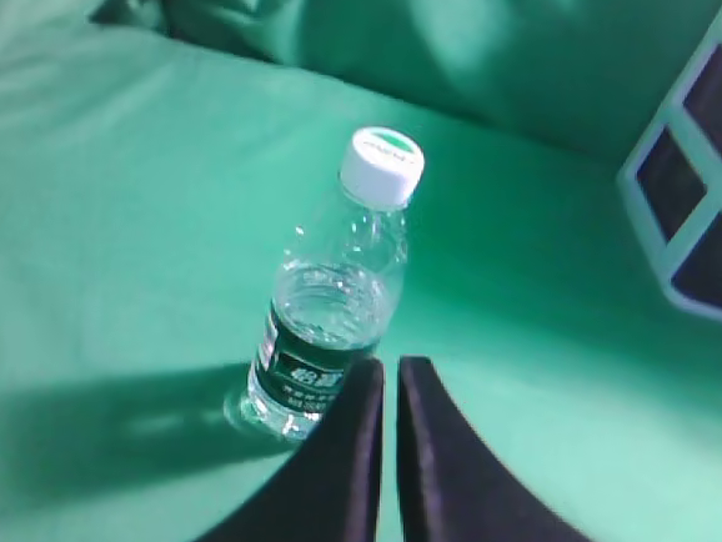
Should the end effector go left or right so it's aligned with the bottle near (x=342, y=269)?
Relative to the gripper, the bottle near (x=342, y=269) is on the left.

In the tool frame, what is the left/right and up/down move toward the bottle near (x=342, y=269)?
The in-plane displacement from the gripper axis to the bottle near (x=342, y=269) amounts to 2 centimetres to the left and 4 centimetres down.

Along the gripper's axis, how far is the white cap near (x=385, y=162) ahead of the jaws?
The forward distance from the fingertips along the approach axis to the white cap near (x=385, y=162) is 13 centimetres.

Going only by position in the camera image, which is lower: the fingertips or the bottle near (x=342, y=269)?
The fingertips are lower in the camera image.

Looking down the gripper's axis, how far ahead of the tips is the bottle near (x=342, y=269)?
Along where the gripper points, the separation between its tips and the bottle near (x=342, y=269) is 15 centimetres.

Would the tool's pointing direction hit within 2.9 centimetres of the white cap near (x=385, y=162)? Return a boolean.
true

